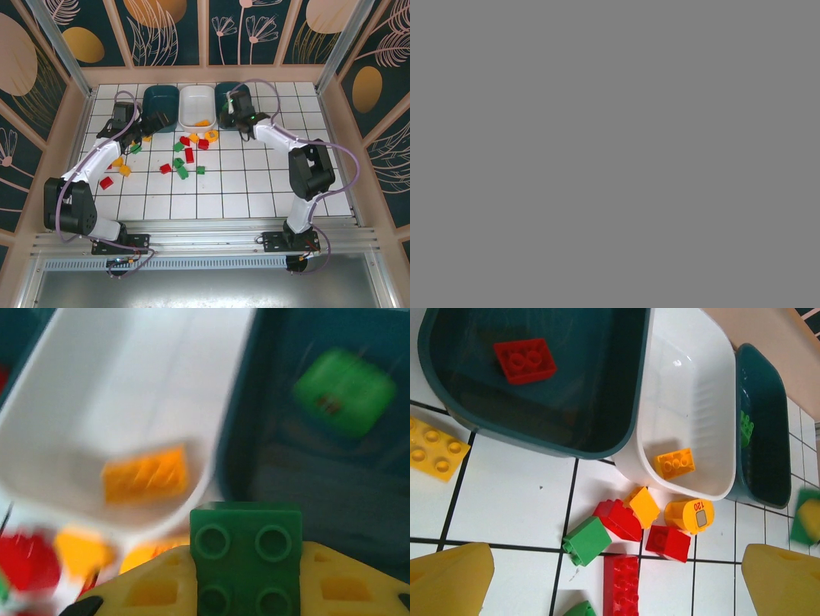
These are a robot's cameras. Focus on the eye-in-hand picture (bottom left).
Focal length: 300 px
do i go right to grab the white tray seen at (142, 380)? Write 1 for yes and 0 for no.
0
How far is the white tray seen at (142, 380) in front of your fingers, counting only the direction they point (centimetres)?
Still 21.3 cm.
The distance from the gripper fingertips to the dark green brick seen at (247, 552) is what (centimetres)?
Around 1.6 cm, I'd say.
